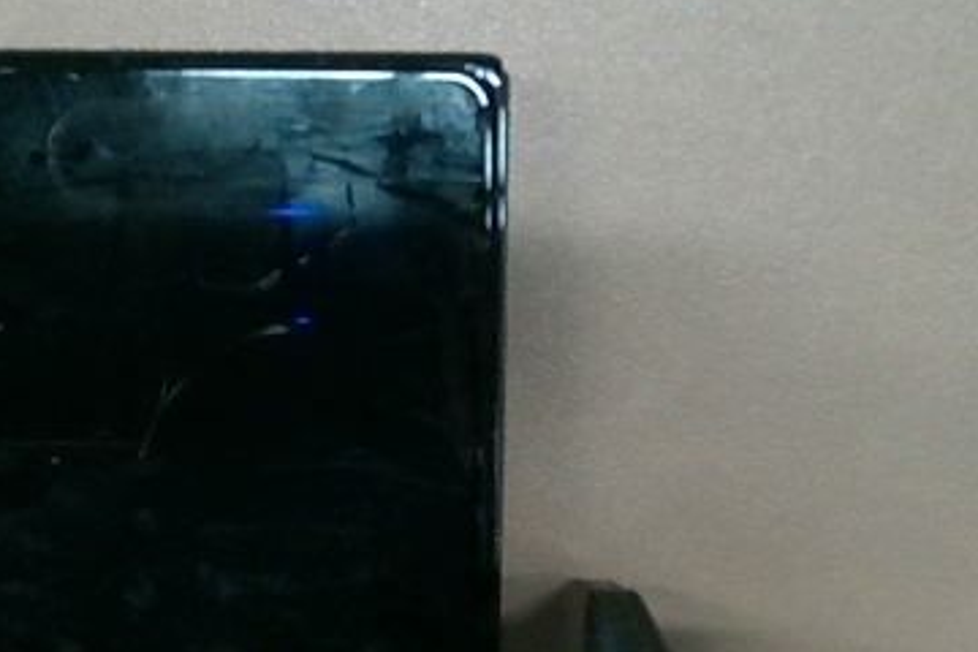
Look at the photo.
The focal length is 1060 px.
Prompt: Determine whether the slab @ 221,446 is within 0.03 m of the end-effector fingertips.
Response: No

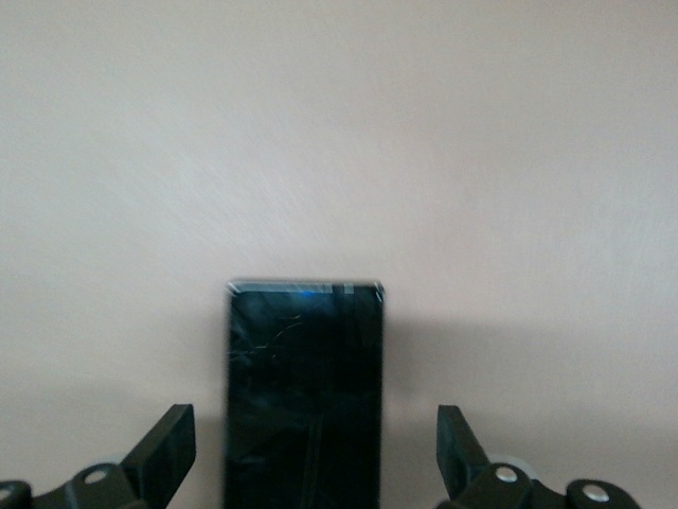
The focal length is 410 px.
Prompt: Determine whether the phone @ 305,393 is within 0.04 m of the end-effector fingertips.
Response: Yes

